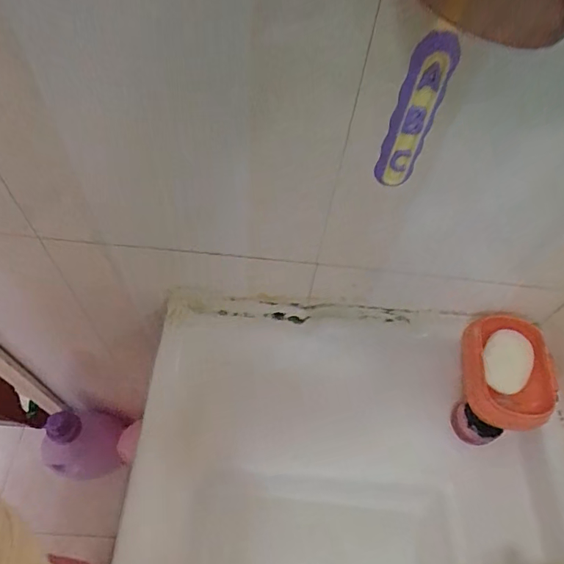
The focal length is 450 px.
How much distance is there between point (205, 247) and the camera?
478 mm

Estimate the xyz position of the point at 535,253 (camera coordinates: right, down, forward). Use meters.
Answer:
(0.254, -0.028, 0.448)

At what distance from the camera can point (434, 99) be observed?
0.674 ft

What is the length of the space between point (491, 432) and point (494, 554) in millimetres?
126

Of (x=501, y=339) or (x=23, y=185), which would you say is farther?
(x=501, y=339)

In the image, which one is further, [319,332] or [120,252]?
[319,332]

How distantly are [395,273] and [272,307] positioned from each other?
0.529ft

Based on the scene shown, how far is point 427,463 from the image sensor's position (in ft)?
1.700

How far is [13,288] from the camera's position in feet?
1.912

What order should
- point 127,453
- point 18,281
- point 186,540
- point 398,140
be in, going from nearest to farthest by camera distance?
1. point 398,140
2. point 186,540
3. point 18,281
4. point 127,453

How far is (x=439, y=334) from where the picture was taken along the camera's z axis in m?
0.546

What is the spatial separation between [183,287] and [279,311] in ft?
0.405

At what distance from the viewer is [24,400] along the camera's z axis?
119.2 centimetres

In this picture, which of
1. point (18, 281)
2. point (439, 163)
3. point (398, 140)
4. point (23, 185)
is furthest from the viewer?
point (18, 281)

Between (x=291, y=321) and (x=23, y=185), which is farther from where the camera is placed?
(x=291, y=321)

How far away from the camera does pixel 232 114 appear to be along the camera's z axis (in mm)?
336

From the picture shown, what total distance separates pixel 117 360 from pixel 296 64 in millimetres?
665

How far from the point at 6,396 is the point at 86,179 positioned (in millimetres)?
939

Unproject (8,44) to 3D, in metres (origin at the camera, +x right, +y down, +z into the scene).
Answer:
(-0.181, -0.157, 0.297)

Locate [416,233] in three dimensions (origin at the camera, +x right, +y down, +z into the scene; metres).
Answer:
(0.133, -0.048, 0.445)

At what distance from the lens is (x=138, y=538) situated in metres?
0.474

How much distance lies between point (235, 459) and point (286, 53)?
42.3cm

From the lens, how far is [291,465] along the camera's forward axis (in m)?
0.527
